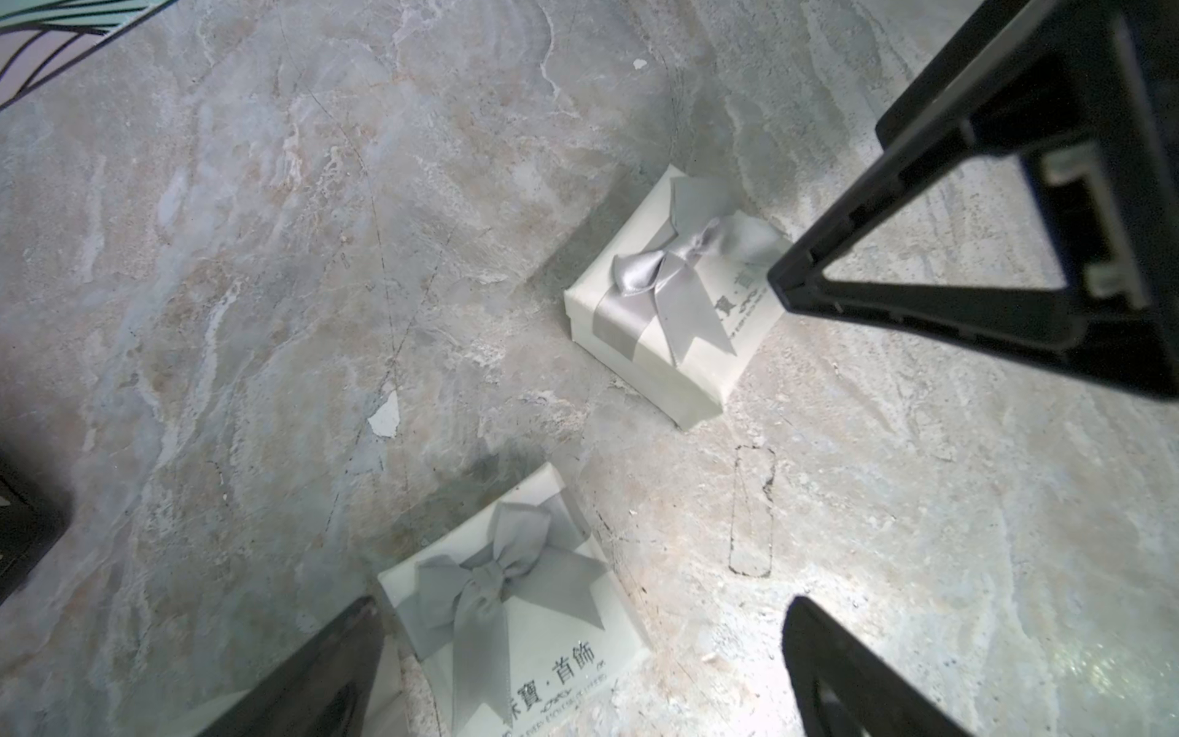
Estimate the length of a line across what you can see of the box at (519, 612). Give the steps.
Physical size ≈ 7.1 cm
Edges: (422, 668), (606, 564)
Size in the image = sqrt((606 - 422)^2 + (668 - 564)^2) = 211 px
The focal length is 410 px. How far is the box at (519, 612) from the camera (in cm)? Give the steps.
Distance = focal length * physical size / size in the image = 410 * 7.1 / 211 = 13.8 cm
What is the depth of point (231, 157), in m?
0.245
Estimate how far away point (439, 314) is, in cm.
21.8
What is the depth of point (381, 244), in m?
0.229
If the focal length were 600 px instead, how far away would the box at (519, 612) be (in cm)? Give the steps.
Distance = focal length * physical size / size in the image = 600 * 7.1 / 211 = 20.2 cm
